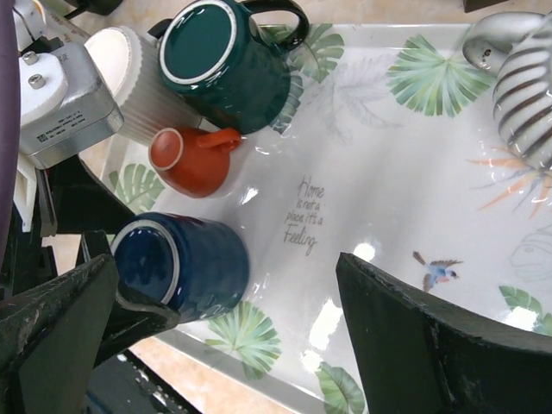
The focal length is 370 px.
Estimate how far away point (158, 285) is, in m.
0.26
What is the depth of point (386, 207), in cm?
28.2
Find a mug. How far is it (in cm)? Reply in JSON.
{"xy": [223, 68], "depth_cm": 26.5}
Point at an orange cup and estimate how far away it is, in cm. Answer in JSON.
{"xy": [188, 150], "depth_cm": 31.2}
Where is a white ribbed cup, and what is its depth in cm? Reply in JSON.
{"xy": [155, 111], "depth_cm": 32.6}
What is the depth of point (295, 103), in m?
0.33
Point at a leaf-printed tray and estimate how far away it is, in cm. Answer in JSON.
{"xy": [379, 176], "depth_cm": 28.8}
